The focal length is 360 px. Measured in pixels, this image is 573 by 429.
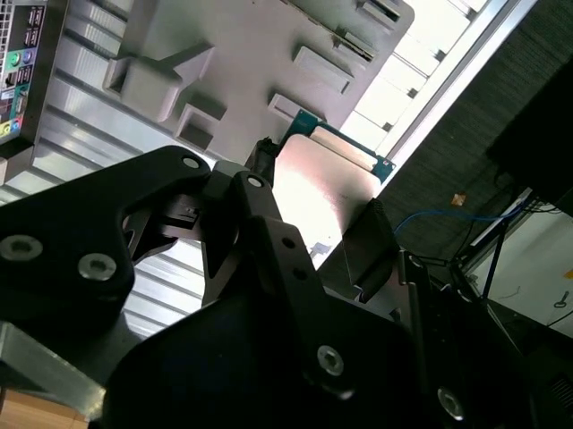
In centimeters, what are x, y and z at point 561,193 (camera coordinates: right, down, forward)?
(76.3, -5.0, 96.7)

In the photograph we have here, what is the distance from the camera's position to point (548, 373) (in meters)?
1.584

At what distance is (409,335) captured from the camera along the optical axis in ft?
0.284

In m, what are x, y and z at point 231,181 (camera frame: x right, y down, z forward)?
(-0.018, -0.010, 0.116)

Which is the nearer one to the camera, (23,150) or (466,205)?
(23,150)

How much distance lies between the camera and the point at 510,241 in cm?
128.5

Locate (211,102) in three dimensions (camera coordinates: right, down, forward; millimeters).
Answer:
(-71, -106, 343)

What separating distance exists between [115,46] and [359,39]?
221 mm

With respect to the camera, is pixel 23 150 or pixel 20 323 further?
pixel 23 150

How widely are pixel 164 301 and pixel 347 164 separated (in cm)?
41.3

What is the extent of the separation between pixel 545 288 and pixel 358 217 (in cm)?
163.6

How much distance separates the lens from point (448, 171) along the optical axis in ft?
4.247

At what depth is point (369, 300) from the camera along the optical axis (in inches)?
4.97

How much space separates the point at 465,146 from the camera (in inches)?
49.04

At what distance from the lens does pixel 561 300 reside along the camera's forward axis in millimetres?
1440

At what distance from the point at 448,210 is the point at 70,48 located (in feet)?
4.450

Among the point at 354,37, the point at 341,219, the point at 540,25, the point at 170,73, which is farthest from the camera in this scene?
the point at 540,25

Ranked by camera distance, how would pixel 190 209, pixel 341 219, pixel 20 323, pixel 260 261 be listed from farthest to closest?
1. pixel 341 219
2. pixel 190 209
3. pixel 260 261
4. pixel 20 323

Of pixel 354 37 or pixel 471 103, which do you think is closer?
pixel 354 37

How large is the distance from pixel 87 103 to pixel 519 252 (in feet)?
4.801

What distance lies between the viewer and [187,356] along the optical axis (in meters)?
0.062

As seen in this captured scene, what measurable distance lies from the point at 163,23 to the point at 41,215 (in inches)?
11.72

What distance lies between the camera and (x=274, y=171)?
0.140 meters
